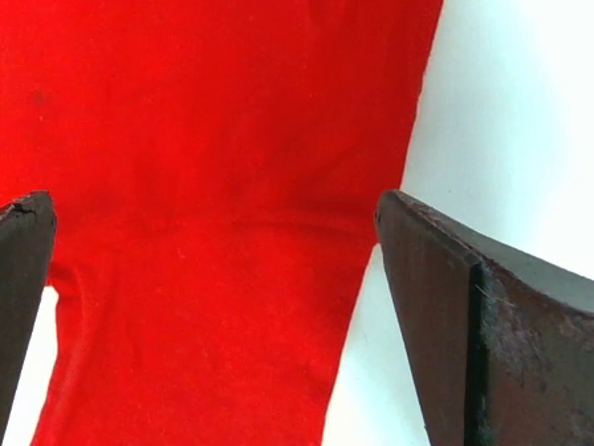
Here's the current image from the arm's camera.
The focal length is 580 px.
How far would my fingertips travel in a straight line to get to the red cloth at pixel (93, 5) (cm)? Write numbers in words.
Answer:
twenty-five centimetres
